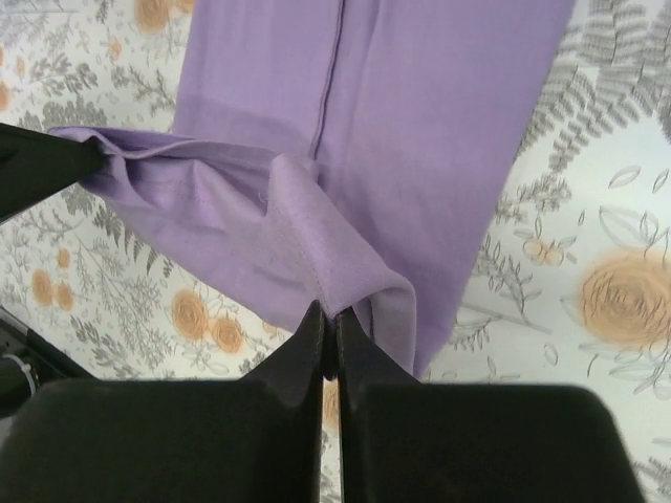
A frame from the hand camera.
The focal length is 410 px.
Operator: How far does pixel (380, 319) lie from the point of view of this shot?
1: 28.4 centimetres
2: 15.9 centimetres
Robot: 2
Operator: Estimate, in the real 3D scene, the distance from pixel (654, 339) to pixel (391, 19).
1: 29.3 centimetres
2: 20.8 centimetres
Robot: 2
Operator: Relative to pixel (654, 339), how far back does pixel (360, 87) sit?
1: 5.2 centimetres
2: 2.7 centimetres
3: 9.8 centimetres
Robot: 1
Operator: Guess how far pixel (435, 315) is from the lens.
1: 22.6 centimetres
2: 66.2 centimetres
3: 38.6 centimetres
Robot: 1
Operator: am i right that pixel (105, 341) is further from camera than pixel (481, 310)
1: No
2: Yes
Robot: 2
